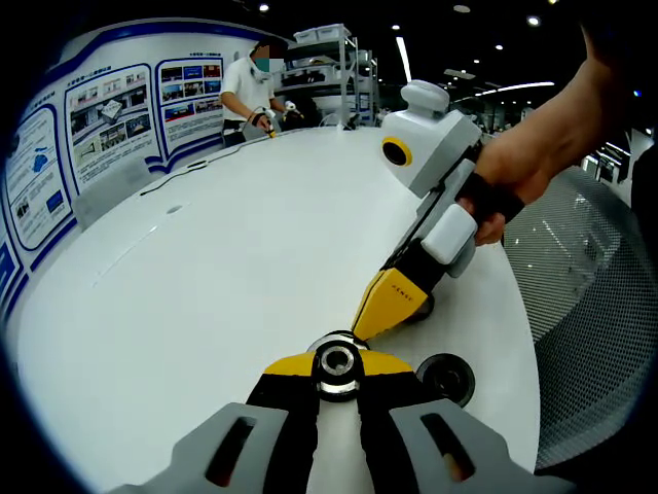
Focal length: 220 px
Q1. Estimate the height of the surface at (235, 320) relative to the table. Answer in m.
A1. 0.000 metres

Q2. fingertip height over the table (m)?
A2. 0.028 metres

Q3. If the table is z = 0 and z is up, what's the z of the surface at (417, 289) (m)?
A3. 0.050 metres

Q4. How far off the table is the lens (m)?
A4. 0.145 metres

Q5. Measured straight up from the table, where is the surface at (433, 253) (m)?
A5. 0.071 metres

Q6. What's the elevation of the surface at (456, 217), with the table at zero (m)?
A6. 0.090 metres

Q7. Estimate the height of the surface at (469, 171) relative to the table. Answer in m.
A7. 0.113 metres

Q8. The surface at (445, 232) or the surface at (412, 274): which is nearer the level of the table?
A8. the surface at (412, 274)

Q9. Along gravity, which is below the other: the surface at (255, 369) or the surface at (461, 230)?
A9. the surface at (255, 369)

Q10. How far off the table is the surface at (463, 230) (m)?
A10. 0.085 metres

